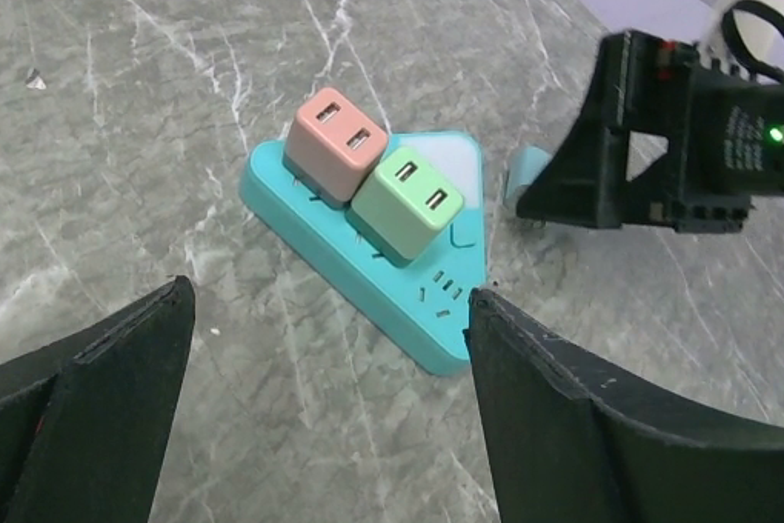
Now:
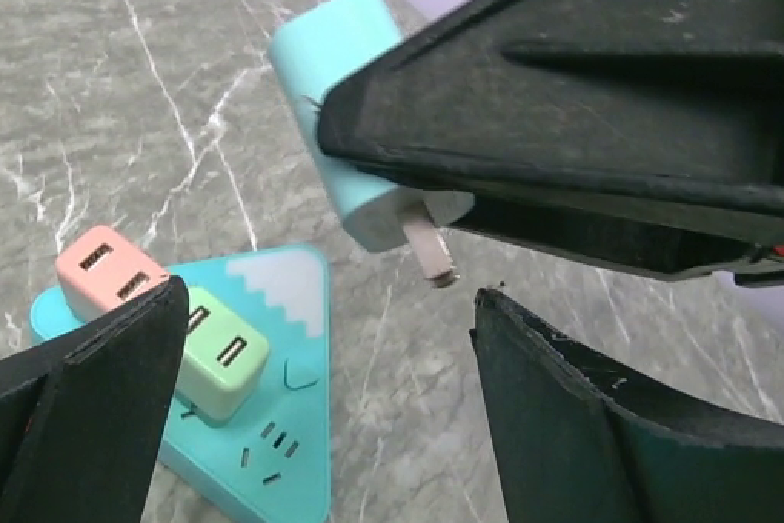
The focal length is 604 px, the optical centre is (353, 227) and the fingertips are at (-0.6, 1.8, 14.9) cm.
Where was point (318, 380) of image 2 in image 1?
[476, 243]
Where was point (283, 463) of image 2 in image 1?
[451, 303]
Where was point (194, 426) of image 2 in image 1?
[382, 265]
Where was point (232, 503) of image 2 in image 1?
[412, 328]
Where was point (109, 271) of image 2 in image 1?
[339, 125]
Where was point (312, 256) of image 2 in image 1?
[468, 142]
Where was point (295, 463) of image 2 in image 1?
[460, 304]
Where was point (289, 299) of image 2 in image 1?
[452, 174]
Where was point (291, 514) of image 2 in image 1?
[457, 342]
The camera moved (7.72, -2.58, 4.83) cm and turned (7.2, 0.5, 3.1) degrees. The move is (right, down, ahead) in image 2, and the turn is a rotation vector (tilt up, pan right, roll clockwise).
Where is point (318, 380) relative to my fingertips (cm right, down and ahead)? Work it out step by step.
Match in image 1: (476, 243)
Lens distortion: small
With the camera's turn undone = (476, 243) rotated by (-7.2, -0.5, -3.1) degrees = (475, 313)
Shift in x = 475 - 318 = 157 px
Pixels from centre = 475 - 353 = 122 px
Depth = (focal length * move right - pixels from centre * move ahead) / shift = (604 * 7.72 - 122 * 4.83) / 157 = (4662.88 - 589.26) / 157 = 4073.62 / 157 = 25.9 cm
Right of the camera = (x - centre x) * depth / focal length = (318 - 353) * 25.9 / 604 = -1.5 cm
Down from the camera = (y - centre y) * depth / focal length = (380 - 227) * 25.9 / 604 = 6.6 cm
Offset = (right, down, depth) - fingertips = (-1.5, 6.6, 25.9) - (-0.6, 1.8, 14.9) = (-0.9, 4.8, 11.0) cm
Would the fingertips close on that exact spot? no
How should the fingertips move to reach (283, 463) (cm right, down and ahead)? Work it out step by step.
Match in image 1: (451, 303)
Lens distortion: small
With the camera's turn undone = (451, 303) rotated by (-7.2, -0.5, -3.1) degrees = (454, 376)
Shift in x = 454 - 283 = 171 px
Pixels from centre = 454 - 353 = 101 px
Depth = (focal length * move right - pixels from centre * move ahead) / shift = (604 * 7.72 - 101 * 4.83) / 171 = (4662.88 - 487.83) / 171 = 4175.05 / 171 = 24.4 cm
Right of the camera = (x - centre x) * depth / focal length = (283 - 353) * 24.4 / 604 = -2.8 cm
Down from the camera = (y - centre y) * depth / focal length = (463 - 227) * 24.4 / 604 = 9.5 cm
Offset = (right, down, depth) - fingertips = (-2.8, 9.5, 24.4) - (-0.6, 1.8, 14.9) = (-2.2, 7.7, 9.5) cm
Would the fingertips close on that exact spot? no
